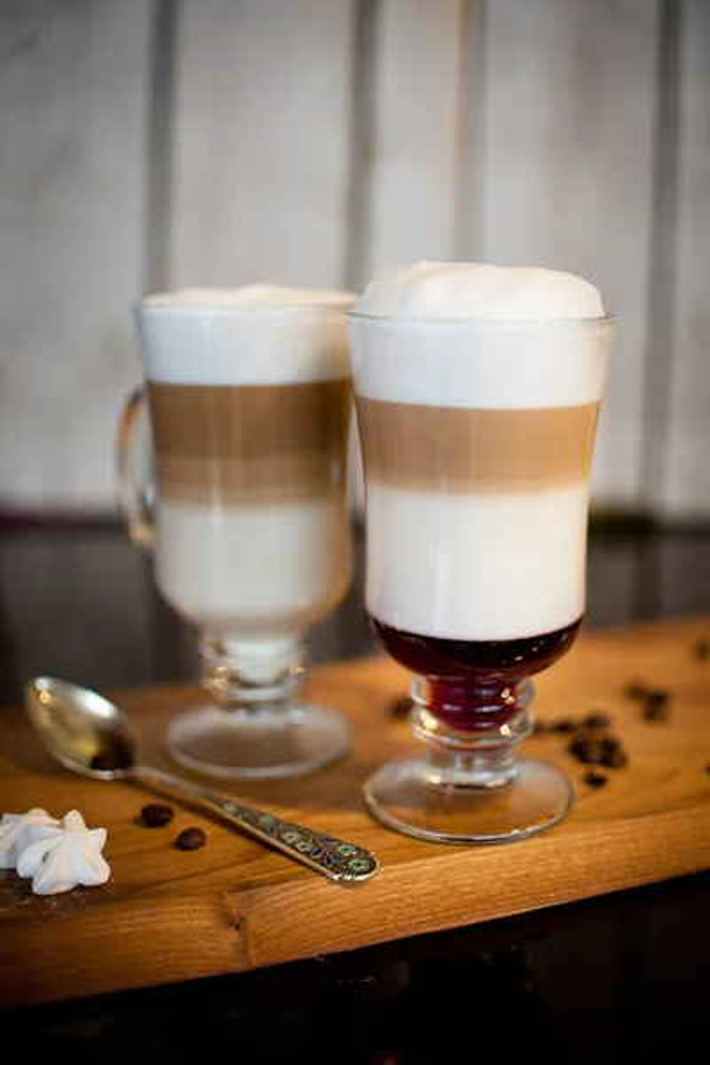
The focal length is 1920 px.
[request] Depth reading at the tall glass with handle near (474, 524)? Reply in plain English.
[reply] It's roughly 0.538 meters from the lens.
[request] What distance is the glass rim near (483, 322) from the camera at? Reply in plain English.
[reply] Close to 0.513 meters.
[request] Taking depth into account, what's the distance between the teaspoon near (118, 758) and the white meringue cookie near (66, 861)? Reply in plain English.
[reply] Straight line: 0.091 meters.
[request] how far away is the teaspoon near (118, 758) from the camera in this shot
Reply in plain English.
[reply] Depth: 0.605 meters.
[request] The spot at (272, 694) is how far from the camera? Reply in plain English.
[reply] That's 0.652 meters.
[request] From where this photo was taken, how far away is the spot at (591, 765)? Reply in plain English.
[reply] Approximately 0.607 meters.
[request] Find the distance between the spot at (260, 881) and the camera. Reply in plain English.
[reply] I'd say 0.520 meters.
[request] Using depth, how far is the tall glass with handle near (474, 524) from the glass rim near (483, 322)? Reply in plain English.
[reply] Approximately 0.059 meters.
